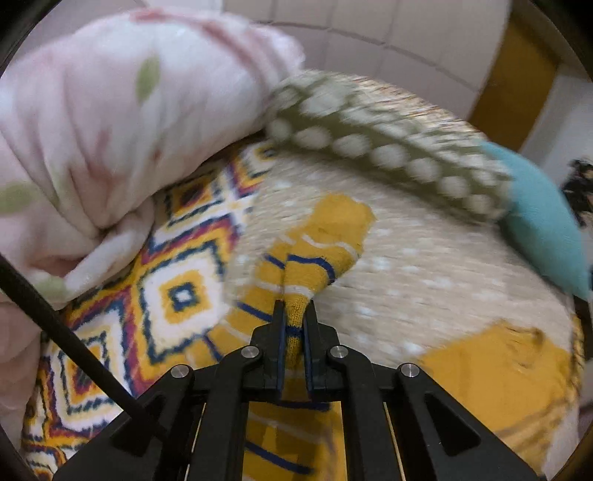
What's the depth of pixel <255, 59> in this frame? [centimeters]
22.3 centimeters
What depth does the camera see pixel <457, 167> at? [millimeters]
250 millimeters
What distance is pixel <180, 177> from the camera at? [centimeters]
24.3 centimeters
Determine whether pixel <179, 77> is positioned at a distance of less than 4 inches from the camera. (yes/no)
No
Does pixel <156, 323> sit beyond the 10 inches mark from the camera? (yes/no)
No
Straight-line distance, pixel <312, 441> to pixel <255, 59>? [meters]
0.416 meters
